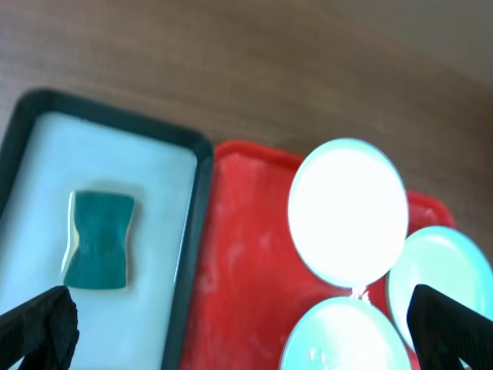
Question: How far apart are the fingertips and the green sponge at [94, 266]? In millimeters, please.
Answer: 246

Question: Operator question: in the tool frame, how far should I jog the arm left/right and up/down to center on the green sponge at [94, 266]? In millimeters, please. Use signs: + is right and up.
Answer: (-133, -125)

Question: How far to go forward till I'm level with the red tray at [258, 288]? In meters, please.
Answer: 0.222

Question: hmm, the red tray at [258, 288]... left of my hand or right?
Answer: right

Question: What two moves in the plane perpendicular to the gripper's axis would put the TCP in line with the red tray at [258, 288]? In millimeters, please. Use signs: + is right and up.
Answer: (18, -202)

